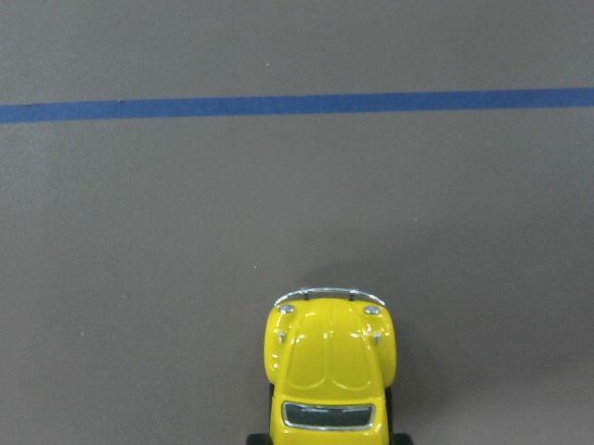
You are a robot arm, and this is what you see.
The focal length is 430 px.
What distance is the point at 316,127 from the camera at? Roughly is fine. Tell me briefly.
It's roughly 0.21 metres from the lens.
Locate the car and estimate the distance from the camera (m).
329,370, 0.13 metres
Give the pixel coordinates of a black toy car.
This image doesn't seem to have a black toy car in it.
